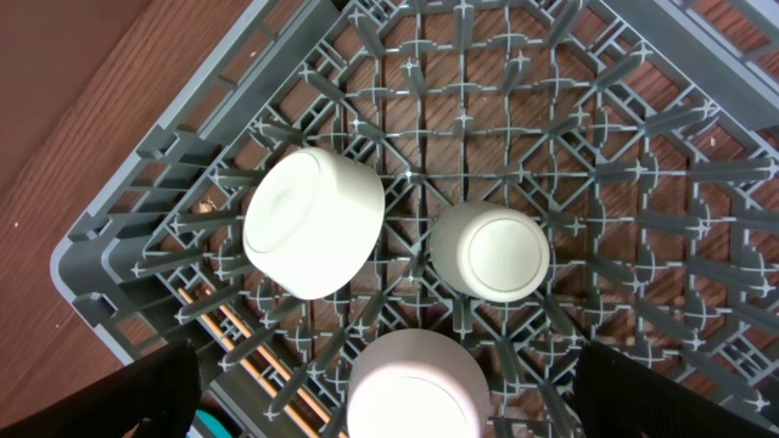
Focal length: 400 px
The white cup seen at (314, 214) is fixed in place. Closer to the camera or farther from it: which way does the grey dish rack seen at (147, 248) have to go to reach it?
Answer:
closer
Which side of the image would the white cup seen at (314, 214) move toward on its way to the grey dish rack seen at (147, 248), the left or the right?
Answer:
left
